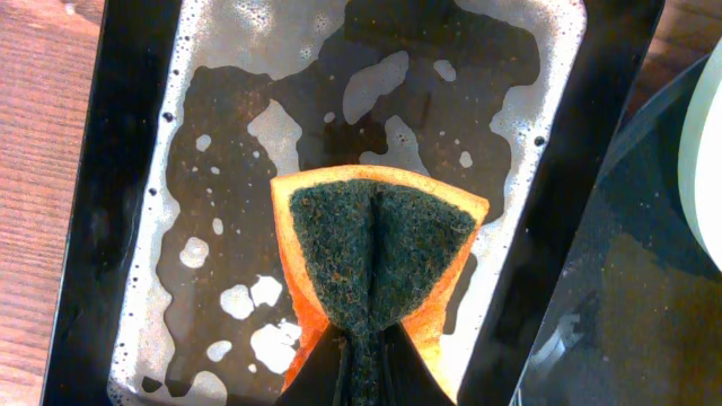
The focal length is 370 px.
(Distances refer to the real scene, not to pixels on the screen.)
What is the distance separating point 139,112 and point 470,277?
0.167 m

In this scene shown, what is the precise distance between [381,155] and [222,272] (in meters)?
0.095

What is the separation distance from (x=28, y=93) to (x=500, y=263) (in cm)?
23.4

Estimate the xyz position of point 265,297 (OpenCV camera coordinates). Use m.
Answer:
(-0.048, 0.046, 0.179)

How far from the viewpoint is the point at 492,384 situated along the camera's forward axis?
174mm

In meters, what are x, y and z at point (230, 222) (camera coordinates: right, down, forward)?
(-0.063, 0.009, 0.173)

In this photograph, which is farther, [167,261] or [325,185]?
[167,261]

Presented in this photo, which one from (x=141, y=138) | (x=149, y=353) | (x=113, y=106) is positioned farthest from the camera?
(x=149, y=353)

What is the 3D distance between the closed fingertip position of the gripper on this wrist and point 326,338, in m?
0.021

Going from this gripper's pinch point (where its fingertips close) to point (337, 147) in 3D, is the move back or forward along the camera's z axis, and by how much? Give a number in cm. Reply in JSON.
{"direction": "forward", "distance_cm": 7.4}

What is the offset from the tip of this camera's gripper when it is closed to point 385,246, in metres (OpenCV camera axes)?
(0.006, -0.023, -0.006)

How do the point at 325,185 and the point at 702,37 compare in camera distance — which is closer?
the point at 325,185

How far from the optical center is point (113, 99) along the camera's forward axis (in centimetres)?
13.6

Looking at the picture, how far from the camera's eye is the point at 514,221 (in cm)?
17.6

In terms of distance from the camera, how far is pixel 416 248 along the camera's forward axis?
8.9cm

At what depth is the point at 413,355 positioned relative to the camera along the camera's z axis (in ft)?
0.226

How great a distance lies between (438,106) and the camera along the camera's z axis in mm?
167

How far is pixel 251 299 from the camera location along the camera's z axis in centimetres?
17.9

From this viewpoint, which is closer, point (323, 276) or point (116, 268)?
point (323, 276)

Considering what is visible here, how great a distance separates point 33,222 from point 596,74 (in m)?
0.267

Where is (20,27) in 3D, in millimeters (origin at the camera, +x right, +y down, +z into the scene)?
(-152, -78, 161)

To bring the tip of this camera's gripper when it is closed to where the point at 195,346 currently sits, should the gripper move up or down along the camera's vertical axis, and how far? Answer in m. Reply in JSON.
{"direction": "down", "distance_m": 0.038}

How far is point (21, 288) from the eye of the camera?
0.591 feet

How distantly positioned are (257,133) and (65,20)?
9.7 centimetres

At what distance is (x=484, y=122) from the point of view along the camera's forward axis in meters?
0.169

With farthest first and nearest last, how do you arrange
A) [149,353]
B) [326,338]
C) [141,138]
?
[149,353] → [141,138] → [326,338]

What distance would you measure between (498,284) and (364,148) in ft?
0.306
